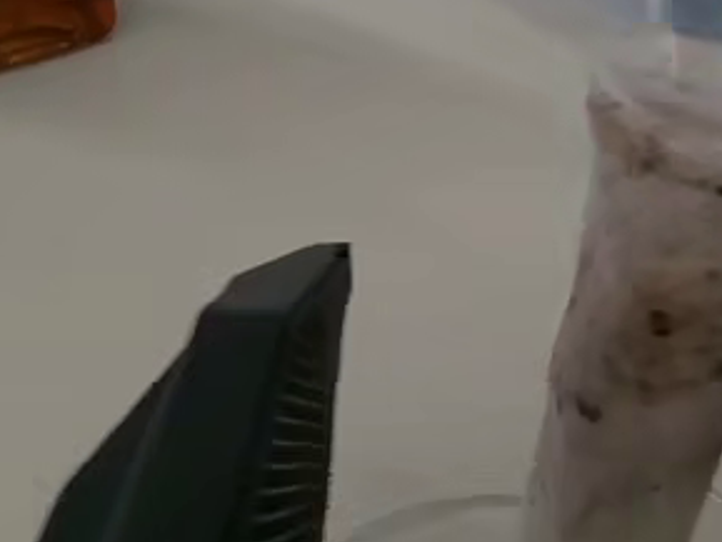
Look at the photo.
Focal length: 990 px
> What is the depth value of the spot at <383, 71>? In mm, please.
228 mm or so.
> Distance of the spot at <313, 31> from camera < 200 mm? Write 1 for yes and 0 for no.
0
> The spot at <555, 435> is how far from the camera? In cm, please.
Roughly 8.4 cm from the viewpoint.
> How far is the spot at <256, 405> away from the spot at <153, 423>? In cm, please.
Approximately 0.7 cm.
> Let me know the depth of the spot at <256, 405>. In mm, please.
Close to 69 mm.
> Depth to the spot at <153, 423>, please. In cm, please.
Depth: 7.0 cm.
